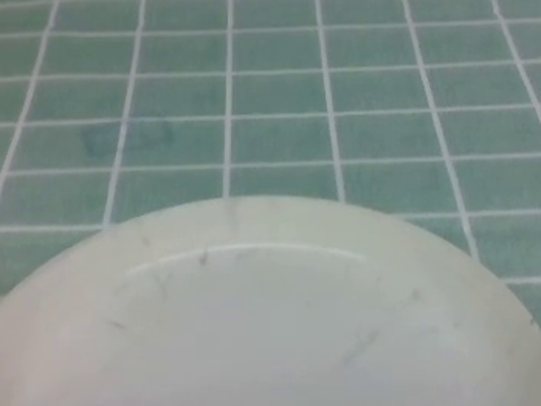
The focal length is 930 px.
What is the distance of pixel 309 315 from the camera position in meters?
0.35

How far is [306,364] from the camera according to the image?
0.33 meters

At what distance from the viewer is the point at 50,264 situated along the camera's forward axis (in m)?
0.35

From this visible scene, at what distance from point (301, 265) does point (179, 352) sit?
0.06 m

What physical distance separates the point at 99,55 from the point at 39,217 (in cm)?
14.3

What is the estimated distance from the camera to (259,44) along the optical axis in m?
0.52

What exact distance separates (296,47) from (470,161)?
135 millimetres

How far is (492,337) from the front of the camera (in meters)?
0.33

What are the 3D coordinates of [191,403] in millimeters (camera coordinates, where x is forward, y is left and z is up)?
(315, 27, -68)

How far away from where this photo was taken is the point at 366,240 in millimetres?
365

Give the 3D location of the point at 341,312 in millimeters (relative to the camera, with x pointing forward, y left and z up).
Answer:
(347, -27, -41)

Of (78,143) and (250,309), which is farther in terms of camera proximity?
(78,143)

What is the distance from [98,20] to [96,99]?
8.4 centimetres

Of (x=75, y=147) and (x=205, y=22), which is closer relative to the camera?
(x=75, y=147)

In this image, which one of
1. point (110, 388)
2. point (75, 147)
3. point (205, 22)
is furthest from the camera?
point (205, 22)

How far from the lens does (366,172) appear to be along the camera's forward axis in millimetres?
426

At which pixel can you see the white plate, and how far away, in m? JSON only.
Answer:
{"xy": [248, 405], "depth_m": 0.314}

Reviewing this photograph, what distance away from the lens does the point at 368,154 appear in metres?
0.44
